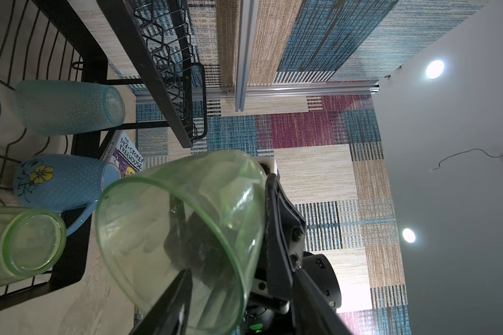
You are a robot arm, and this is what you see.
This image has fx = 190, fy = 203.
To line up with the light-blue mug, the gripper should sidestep left.
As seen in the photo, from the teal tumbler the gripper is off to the right.
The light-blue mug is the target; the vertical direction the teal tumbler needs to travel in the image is down.
